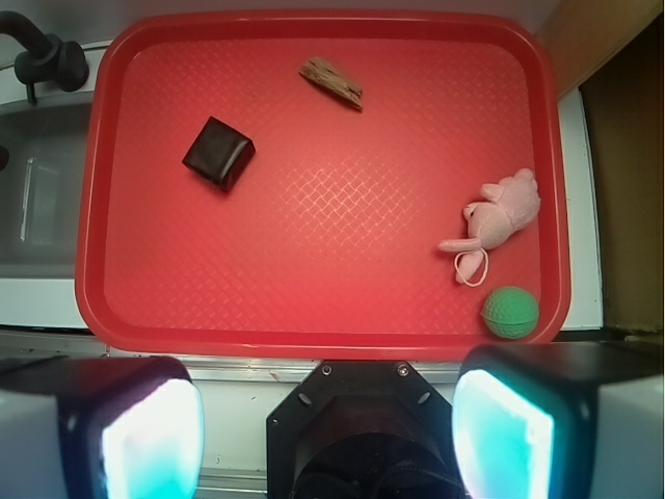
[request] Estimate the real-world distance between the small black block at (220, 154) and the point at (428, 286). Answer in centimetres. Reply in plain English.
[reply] 20.4 cm or so.
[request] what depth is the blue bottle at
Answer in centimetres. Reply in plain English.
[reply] I don't see the blue bottle anywhere in the frame.
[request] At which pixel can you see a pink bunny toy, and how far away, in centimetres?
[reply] (500, 216), 26.8 cm
